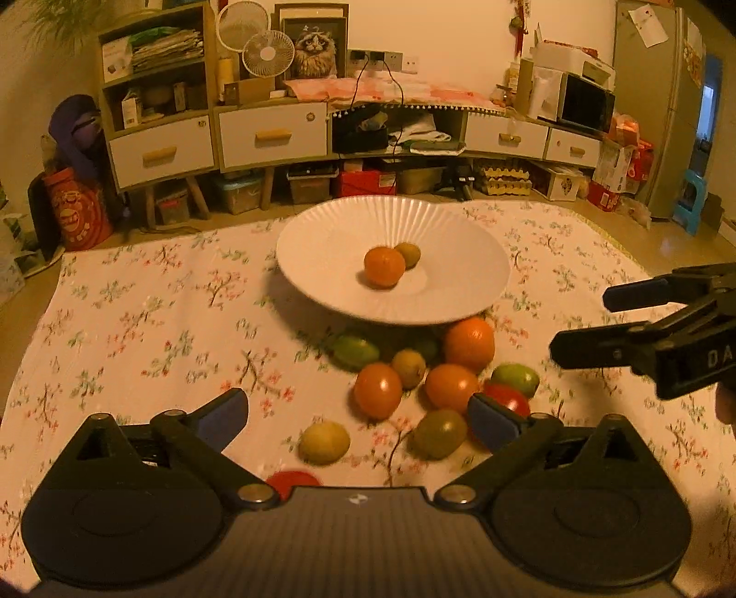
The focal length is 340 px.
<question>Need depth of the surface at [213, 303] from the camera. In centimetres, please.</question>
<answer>28.9 cm.</answer>
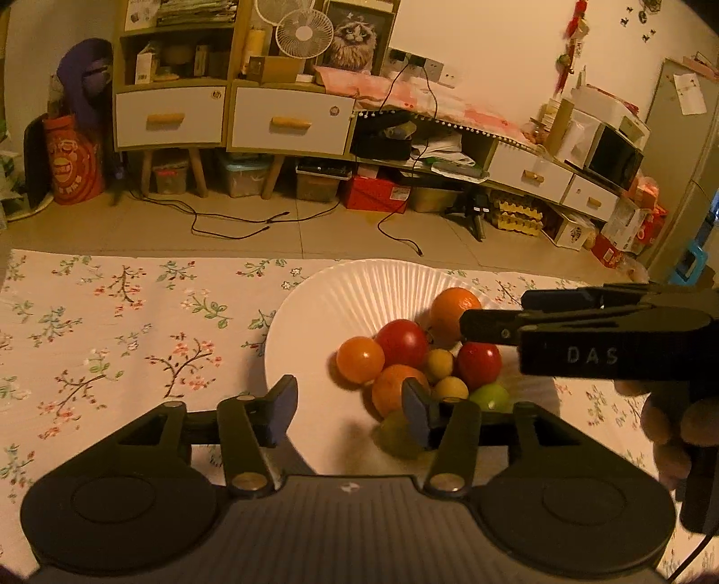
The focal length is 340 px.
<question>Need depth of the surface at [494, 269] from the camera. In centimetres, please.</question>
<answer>105.6 cm.</answer>
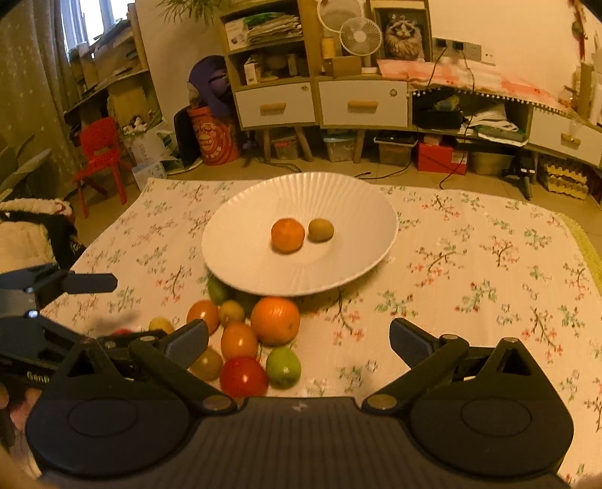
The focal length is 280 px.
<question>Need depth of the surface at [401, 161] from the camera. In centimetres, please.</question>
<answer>111.9 cm.</answer>
